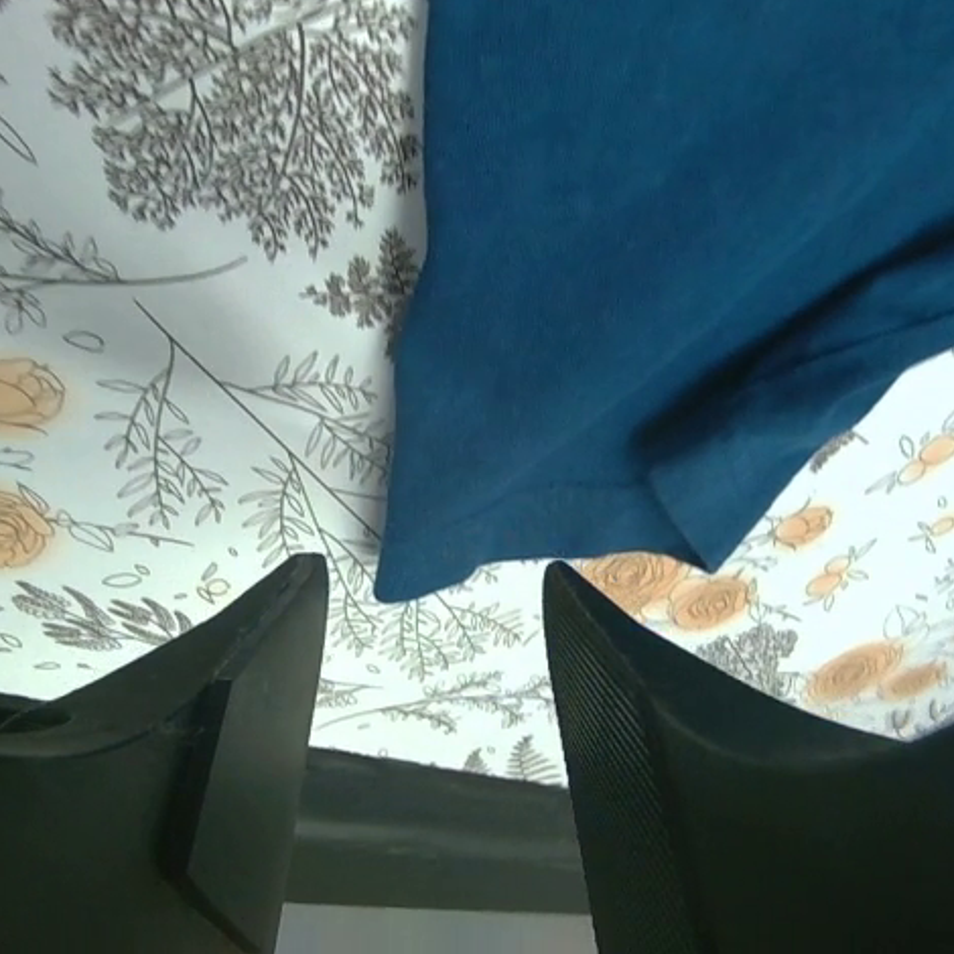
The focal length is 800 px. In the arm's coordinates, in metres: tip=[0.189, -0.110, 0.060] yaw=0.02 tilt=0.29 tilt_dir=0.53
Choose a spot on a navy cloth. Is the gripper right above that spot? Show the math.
Navy cloth: pixel (723, 203)
Going straight down, the gripper lands at: (378, 424)
Offset right in the picture ≈ 0.070 m
Offset up in the picture ≈ 0.049 m
Picture right, in the arm's axes = (cos(yaw), sin(yaw)) = (cos(0.02), sin(0.02)) = (1.000, 0.020)
Picture up, in the arm's axes = (-sin(yaw), cos(yaw)) = (-0.020, 1.000)
Move = offset right × picture right + offset up × picture up = 0.070 × (1.000, 0.020) + 0.049 × (-0.020, 1.000) = (0.069, 0.050) m
Goal = tip + move = (0.189, -0.110) + (0.069, 0.050) = (0.258, -0.060) m
Distance to move = √(0.069² + 0.050²) = 0.085 m
Lined up (within 0.02 m)? 0.085 ≥ 0.02, so no
